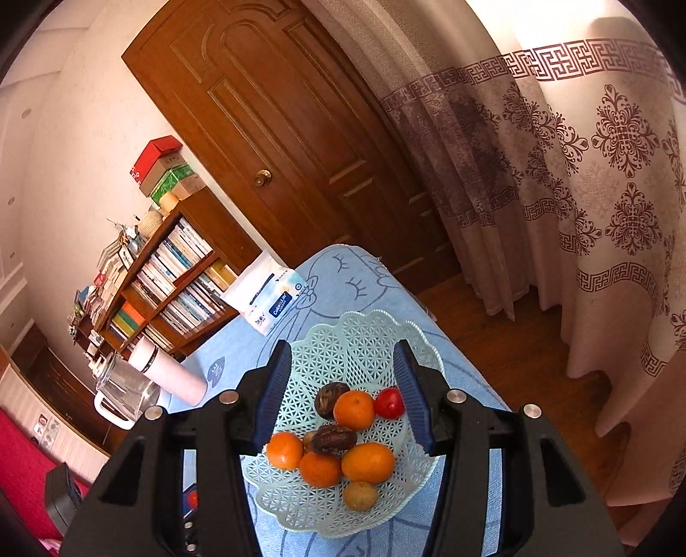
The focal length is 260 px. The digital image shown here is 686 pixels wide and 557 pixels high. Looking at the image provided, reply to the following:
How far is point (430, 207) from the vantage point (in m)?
1.108

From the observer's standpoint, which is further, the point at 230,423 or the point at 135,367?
the point at 135,367

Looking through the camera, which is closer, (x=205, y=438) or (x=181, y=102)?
(x=205, y=438)

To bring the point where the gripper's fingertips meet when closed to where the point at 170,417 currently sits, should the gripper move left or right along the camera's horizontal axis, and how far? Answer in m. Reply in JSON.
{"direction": "left", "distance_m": 0.057}

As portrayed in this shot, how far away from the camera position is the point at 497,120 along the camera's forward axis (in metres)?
0.452

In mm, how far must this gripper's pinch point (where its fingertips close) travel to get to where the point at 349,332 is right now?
147

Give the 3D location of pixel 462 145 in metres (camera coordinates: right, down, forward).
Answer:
(0.304, -0.337, 0.544)

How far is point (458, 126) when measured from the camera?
1.681 ft

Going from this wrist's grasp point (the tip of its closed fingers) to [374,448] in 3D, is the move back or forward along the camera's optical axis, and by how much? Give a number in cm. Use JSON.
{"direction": "forward", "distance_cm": 4.2}

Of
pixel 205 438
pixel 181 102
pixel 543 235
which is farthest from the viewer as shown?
pixel 181 102

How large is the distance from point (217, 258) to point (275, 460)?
1028mm

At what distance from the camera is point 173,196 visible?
0.900 metres

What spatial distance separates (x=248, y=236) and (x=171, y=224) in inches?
15.23

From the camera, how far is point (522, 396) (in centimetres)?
64.4

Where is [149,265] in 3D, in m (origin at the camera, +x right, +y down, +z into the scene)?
(-1.016, -0.084, 1.136)

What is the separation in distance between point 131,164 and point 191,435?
1561 mm

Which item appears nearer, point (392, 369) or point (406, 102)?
point (392, 369)

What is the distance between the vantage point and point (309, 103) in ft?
2.879

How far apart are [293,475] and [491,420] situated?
0.220 meters

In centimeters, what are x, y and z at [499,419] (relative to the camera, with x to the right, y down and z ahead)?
(5.1, 4.5, 6.5)

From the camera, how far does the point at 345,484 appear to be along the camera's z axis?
0.183 metres

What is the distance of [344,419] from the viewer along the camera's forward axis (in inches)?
8.18

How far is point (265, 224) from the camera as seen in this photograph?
118.6cm

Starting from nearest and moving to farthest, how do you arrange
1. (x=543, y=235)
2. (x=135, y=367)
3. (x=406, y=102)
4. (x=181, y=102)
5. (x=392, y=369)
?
1. (x=392, y=369)
2. (x=135, y=367)
3. (x=406, y=102)
4. (x=543, y=235)
5. (x=181, y=102)

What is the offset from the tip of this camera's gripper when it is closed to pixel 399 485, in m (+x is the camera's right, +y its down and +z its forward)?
(0.042, 0.113, 0.017)

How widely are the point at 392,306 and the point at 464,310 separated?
87.2cm

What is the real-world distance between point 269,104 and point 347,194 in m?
0.522
